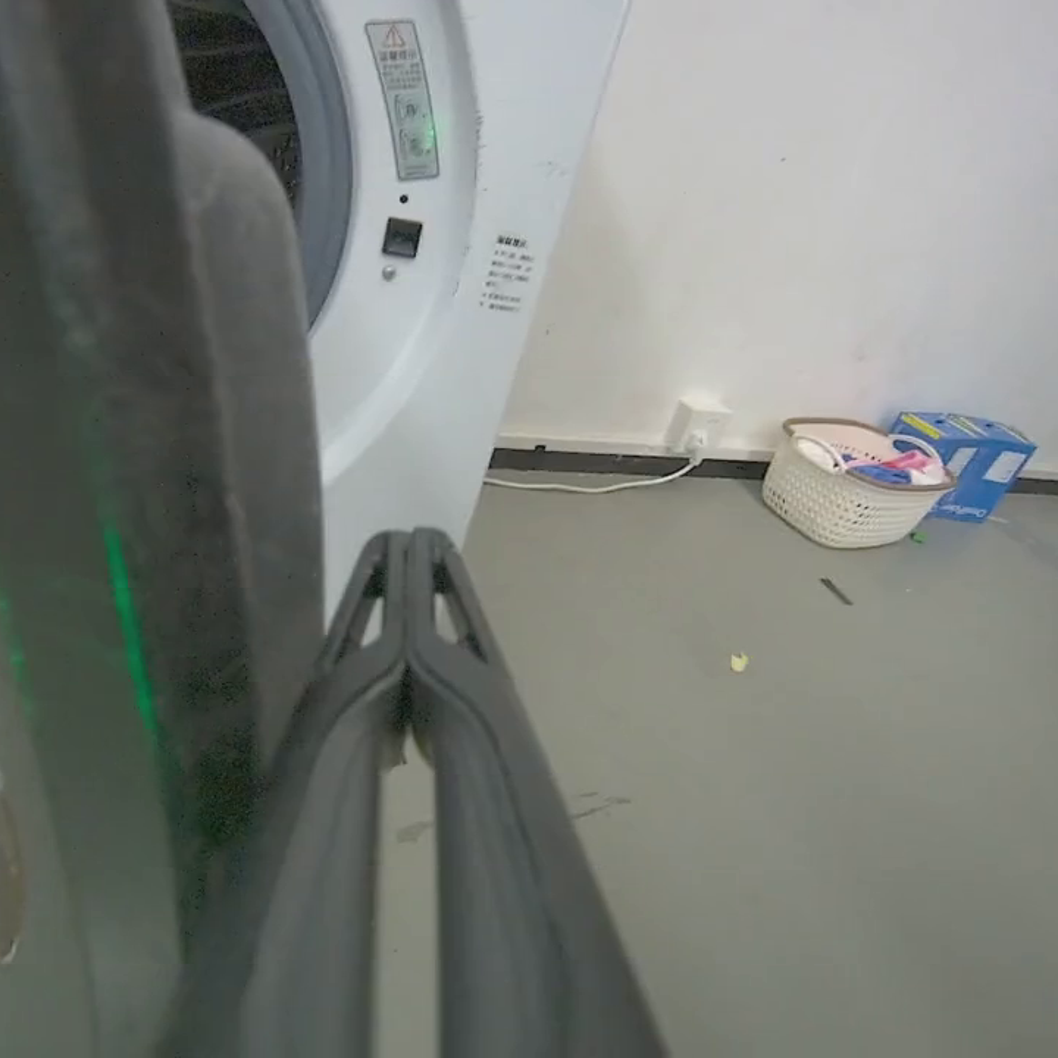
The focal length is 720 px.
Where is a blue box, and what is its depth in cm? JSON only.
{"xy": [963, 456], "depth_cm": 138.7}
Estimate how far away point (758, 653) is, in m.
0.977
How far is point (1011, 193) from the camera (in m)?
1.181
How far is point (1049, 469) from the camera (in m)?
1.654
